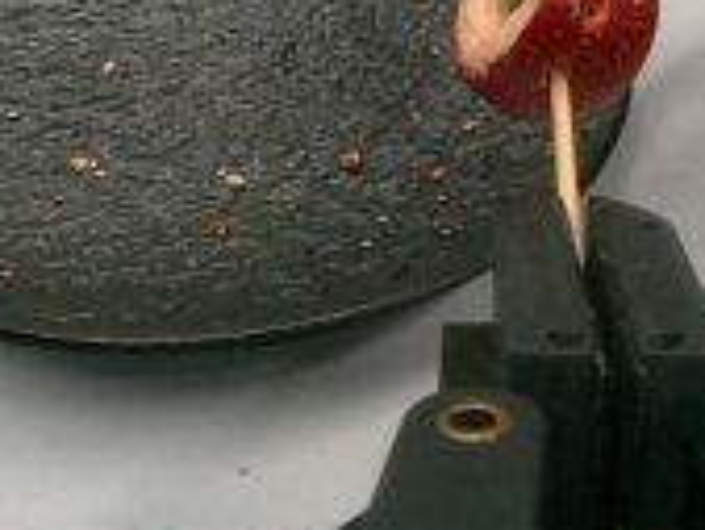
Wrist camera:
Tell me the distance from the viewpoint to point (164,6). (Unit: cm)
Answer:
27.2 cm, roughly.
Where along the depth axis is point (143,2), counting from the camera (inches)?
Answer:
Close to 10.7 in.
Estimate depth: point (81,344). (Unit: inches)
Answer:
6.8 in, roughly.
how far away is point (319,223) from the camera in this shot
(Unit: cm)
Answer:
Roughly 20.5 cm from the viewpoint.
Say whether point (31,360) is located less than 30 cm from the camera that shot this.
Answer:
Yes.
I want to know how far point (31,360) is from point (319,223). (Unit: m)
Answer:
About 0.066 m apart.
